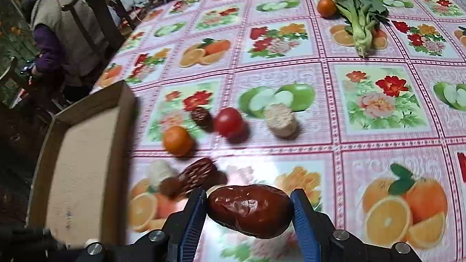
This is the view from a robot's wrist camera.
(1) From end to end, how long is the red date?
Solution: roughly 46 mm
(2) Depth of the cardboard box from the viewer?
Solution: roughly 271 mm
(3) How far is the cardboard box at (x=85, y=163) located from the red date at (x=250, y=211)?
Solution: roughly 302 mm
